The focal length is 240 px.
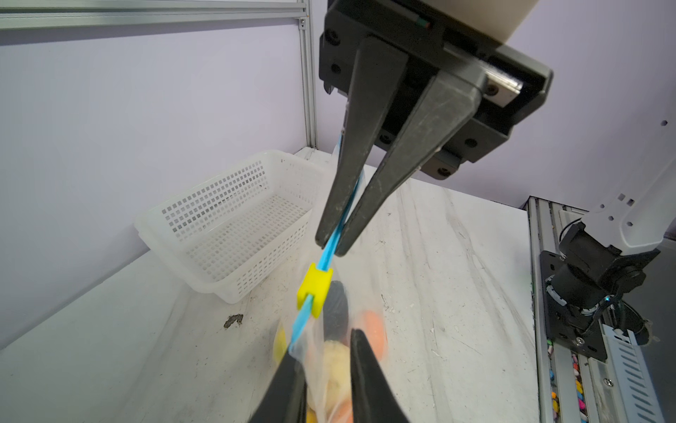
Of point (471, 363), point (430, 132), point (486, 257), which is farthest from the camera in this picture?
point (486, 257)

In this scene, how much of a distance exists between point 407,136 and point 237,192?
0.561 m

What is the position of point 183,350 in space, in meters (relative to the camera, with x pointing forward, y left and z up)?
(0.364, 0.226, -0.205)

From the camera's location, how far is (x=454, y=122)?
0.306 feet

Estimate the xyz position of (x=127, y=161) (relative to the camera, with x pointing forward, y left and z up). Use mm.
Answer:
(458, 393, 83)

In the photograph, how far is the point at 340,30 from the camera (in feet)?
0.343

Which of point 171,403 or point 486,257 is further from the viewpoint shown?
point 486,257

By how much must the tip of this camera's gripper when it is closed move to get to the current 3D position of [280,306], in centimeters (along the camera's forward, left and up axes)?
(32.6, 8.9, -11.1)

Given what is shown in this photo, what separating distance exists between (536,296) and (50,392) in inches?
30.42

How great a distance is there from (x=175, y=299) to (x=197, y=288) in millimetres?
150

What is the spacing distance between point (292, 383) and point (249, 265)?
1.049 ft

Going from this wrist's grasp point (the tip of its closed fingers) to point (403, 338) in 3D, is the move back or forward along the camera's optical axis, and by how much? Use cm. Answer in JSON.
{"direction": "forward", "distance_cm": 28.4}

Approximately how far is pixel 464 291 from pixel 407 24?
1.499 feet

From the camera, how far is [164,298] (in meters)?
0.430

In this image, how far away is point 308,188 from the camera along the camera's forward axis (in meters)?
0.597

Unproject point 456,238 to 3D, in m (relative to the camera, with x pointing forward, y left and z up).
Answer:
(0.543, -0.285, -0.064)

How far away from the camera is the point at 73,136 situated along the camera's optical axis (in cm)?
38.5

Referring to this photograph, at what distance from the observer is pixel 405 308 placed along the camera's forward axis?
0.414 m

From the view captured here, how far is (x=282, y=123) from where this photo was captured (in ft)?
2.588

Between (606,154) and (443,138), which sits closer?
(443,138)

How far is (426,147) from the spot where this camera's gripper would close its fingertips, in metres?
0.083

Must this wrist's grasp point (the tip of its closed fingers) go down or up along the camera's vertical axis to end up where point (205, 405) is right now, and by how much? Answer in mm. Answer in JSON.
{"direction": "down", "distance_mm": 193}

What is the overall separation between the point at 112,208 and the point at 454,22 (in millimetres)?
600

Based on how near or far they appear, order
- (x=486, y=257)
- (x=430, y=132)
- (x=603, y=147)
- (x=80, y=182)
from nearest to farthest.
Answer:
(x=430, y=132) < (x=80, y=182) < (x=486, y=257) < (x=603, y=147)

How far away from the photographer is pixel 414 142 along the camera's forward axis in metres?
0.095

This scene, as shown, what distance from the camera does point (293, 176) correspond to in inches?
24.32
